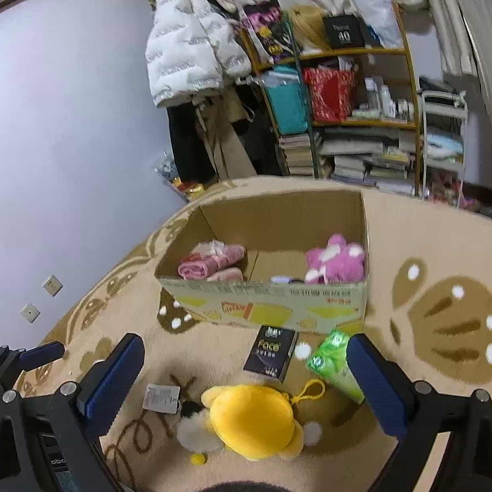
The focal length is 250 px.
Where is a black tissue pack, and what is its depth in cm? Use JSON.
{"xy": [270, 352], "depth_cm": 27.1}
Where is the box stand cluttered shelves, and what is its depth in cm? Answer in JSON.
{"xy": [347, 119], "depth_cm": 86.9}
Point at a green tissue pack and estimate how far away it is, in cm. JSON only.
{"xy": [334, 359], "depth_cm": 23.2}
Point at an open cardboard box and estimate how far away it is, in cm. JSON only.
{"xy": [267, 303], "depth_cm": 26.1}
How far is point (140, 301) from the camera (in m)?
0.430
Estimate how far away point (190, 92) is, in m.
0.772
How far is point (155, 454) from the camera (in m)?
0.226
